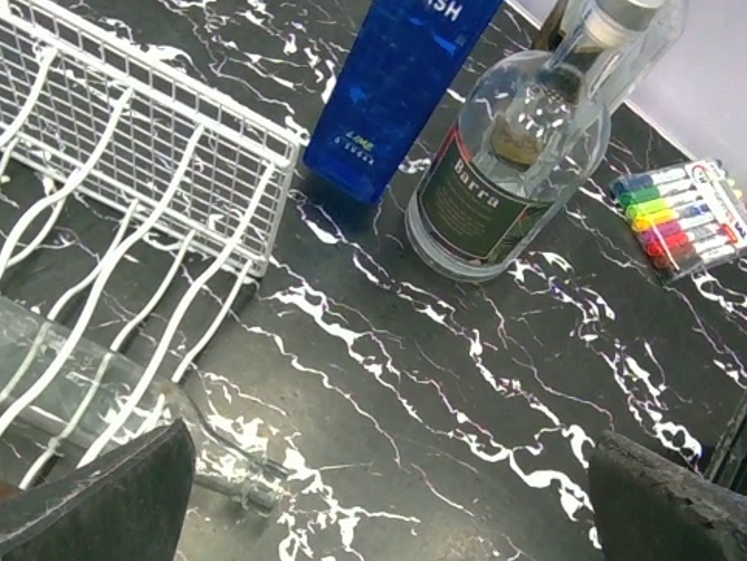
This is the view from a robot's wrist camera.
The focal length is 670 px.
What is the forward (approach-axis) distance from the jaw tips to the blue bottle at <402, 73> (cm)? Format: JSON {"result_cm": 29.7}
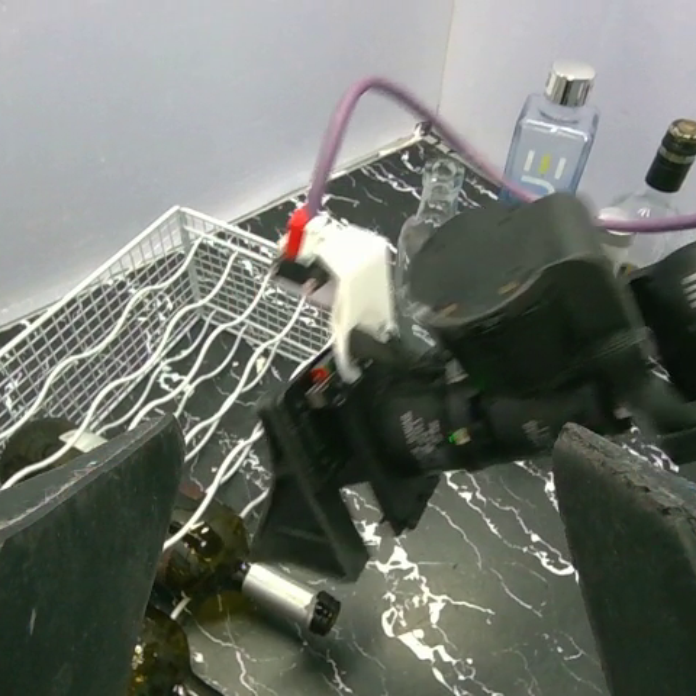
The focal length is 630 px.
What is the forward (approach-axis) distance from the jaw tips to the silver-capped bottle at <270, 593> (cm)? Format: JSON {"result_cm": 7.4}
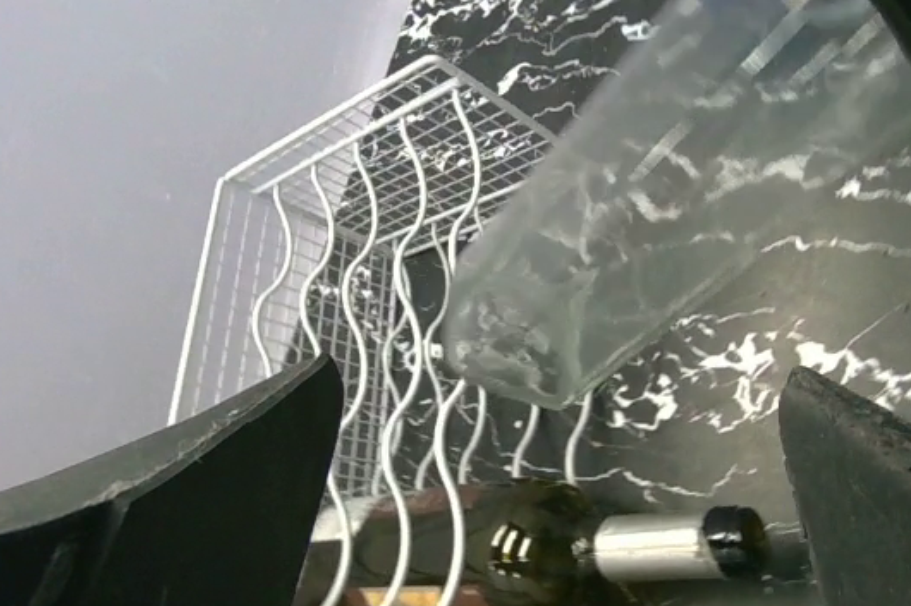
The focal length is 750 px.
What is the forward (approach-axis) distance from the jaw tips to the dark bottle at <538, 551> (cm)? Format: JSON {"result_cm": 4.4}
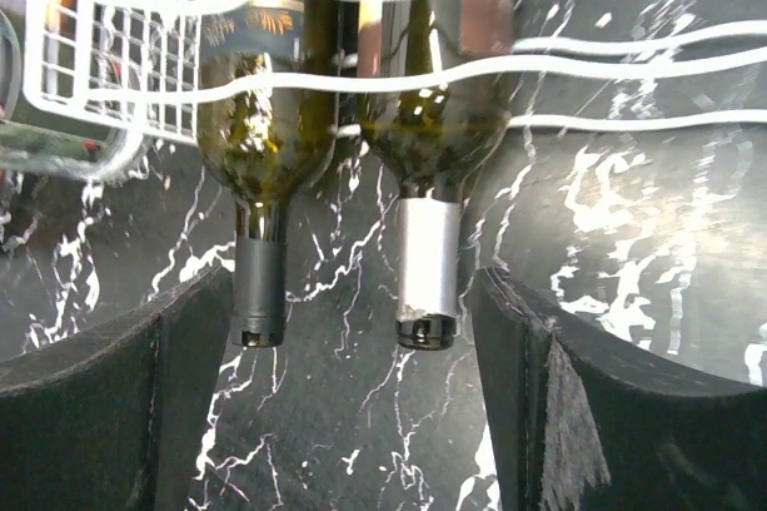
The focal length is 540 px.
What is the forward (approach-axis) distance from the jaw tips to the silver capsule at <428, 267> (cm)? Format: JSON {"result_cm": 6.1}
